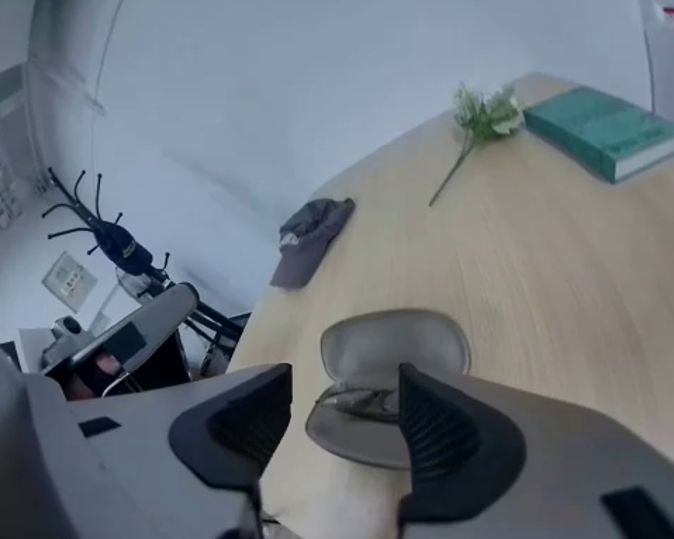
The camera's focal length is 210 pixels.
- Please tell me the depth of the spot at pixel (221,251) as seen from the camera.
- 1.703 meters
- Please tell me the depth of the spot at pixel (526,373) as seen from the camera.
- 0.148 meters
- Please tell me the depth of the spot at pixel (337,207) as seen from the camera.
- 0.569 meters
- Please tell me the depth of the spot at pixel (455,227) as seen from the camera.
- 0.310 meters
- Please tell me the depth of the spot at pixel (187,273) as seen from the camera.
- 2.191 meters
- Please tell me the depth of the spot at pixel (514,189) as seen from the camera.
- 0.268 meters
